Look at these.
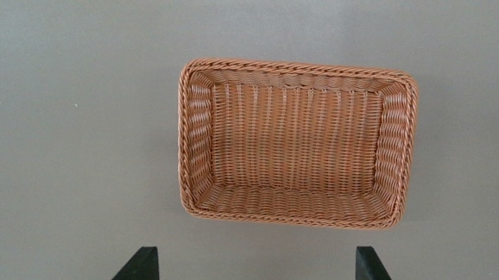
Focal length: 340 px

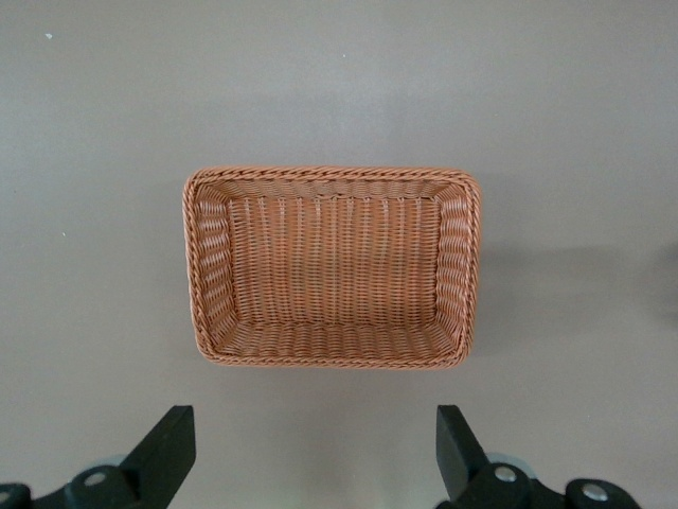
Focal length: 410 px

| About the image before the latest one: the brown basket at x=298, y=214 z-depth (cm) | 51.3 |
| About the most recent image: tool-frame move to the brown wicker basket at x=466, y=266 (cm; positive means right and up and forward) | [15.6, 2.5, 32.4] |
